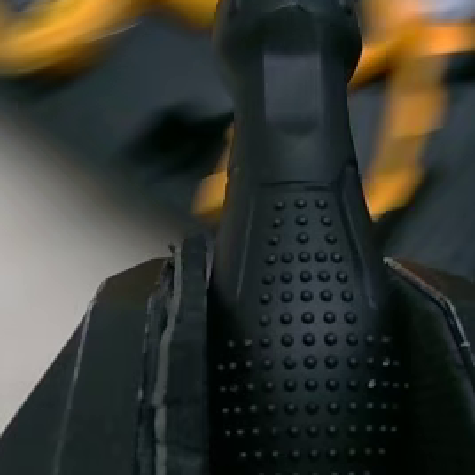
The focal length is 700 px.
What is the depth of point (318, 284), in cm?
7.7
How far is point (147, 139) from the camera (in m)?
0.209
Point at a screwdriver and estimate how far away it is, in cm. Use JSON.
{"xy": [309, 385], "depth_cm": 7.2}
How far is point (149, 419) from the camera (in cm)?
6.0
